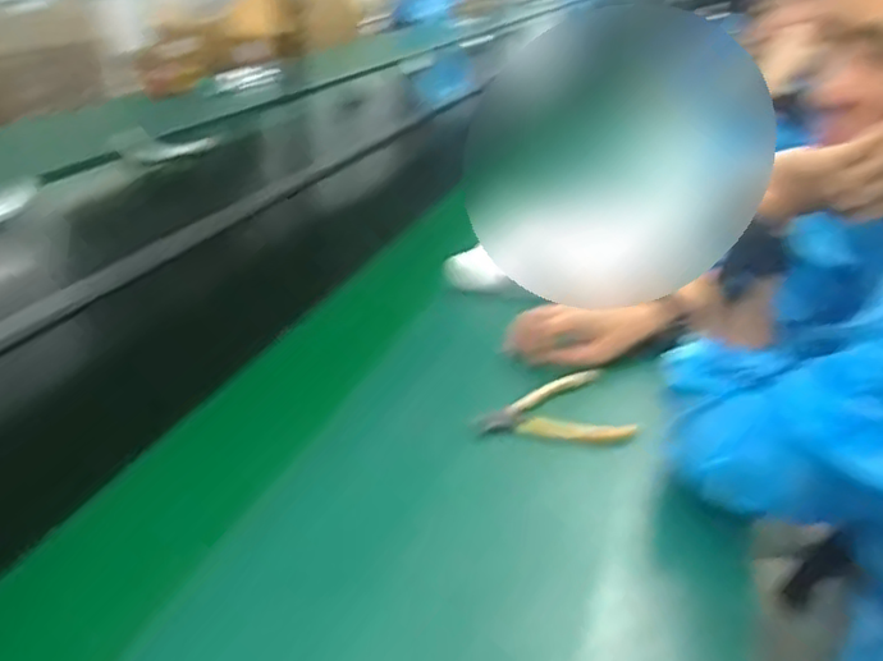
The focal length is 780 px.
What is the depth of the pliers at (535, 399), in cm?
75.1
